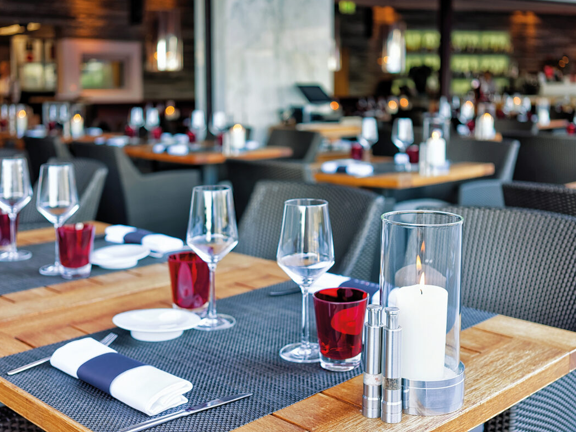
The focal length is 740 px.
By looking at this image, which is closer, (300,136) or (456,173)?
(456,173)

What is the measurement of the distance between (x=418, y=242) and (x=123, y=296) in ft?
2.67

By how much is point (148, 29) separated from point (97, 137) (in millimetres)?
5720

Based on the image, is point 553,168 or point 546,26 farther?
point 546,26

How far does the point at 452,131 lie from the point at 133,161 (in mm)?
3262

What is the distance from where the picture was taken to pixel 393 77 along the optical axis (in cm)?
1513

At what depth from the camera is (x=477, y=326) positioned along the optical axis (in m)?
1.36

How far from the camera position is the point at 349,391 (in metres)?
1.07

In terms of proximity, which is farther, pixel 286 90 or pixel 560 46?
pixel 560 46

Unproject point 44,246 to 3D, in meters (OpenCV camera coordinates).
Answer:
(-0.69, 0.08, 2.08)

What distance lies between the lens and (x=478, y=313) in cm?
145

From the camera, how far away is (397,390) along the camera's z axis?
95cm

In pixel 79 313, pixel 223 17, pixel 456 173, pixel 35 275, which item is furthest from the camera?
pixel 223 17

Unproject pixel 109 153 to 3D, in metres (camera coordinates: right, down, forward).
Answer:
(-1.04, -0.36, 4.30)

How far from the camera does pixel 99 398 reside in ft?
3.47

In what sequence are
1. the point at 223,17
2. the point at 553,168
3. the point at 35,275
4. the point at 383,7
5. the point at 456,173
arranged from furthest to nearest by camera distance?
the point at 383,7
the point at 223,17
the point at 553,168
the point at 456,173
the point at 35,275

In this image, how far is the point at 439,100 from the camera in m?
10.2

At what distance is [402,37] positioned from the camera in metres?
11.9

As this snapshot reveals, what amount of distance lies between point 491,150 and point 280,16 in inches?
168

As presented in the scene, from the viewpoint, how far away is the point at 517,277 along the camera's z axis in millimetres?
1754

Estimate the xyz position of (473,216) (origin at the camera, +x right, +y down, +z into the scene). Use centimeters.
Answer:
(46, 0, 185)

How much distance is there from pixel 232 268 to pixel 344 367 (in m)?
0.69

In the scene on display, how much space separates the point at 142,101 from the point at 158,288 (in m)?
10.8
